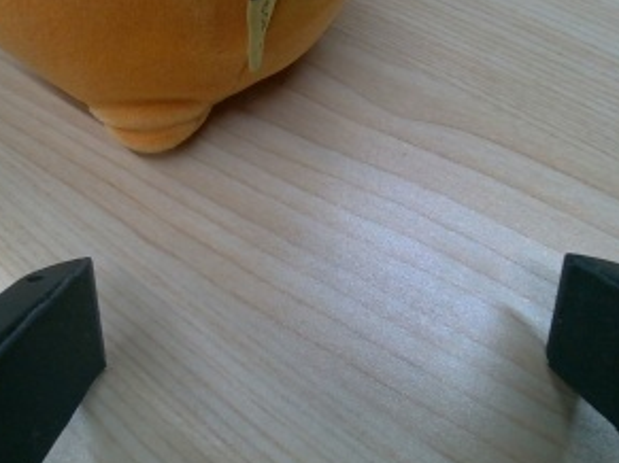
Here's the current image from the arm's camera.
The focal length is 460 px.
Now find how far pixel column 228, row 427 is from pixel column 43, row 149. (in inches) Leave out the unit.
3.5
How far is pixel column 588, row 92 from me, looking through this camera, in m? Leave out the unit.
0.138
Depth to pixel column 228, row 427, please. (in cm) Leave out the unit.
9.2
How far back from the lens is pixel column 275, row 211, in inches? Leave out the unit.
4.5
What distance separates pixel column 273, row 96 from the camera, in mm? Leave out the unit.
133
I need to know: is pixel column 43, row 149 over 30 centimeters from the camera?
No.
